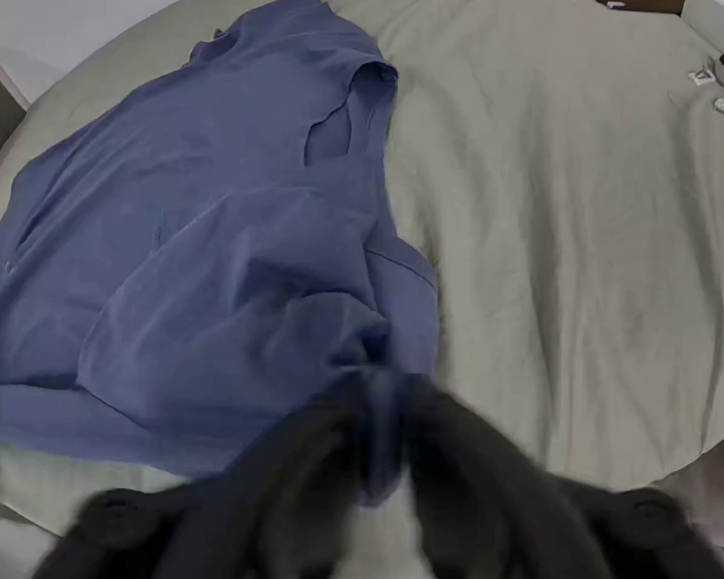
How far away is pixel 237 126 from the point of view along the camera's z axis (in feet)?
0.922

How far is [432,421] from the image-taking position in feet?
0.261

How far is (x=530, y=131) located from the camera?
0.690ft

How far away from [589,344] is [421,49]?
294 millimetres

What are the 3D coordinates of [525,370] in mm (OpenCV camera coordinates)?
(79, 42, 155)

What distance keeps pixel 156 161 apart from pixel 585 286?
37.2 centimetres

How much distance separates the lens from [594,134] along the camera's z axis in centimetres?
19.8

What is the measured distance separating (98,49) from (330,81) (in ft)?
3.513

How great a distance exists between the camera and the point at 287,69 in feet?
1.004

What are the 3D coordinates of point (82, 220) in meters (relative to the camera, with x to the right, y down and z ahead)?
(-0.299, -0.060, 0.289)

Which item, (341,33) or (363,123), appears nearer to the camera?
(363,123)

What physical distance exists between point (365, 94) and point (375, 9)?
0.676ft

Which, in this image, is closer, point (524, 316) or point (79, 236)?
point (524, 316)

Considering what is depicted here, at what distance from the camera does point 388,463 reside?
0.090m

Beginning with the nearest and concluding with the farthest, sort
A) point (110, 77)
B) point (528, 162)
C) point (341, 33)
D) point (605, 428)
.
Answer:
point (605, 428) < point (528, 162) < point (341, 33) < point (110, 77)

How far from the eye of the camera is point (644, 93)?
0.664 ft

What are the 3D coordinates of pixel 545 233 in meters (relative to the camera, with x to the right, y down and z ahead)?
(0.105, -0.030, 0.179)

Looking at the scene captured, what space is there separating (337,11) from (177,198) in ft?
1.069

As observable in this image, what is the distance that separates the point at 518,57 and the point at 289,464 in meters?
0.345

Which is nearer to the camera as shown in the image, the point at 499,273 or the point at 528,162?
the point at 499,273

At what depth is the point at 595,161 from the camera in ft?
0.621

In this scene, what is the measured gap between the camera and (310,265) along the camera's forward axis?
0.569 ft

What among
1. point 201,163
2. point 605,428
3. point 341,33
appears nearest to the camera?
point 605,428
